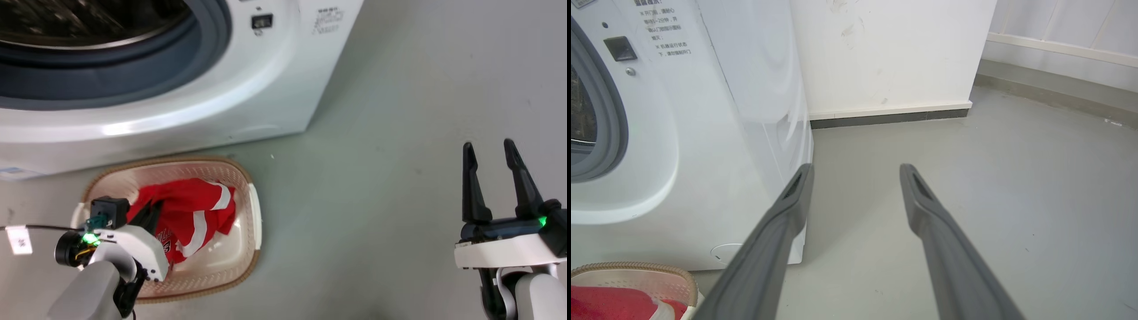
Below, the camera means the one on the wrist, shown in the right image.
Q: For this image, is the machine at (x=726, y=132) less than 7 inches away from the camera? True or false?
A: False.
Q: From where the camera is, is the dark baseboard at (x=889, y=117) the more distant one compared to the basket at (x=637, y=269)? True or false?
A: True.
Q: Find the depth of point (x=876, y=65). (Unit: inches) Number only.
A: 32.2
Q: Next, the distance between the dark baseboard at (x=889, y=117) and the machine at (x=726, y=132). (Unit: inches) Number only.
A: 30.6
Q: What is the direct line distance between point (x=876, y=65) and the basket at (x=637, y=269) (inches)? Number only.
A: 33.3
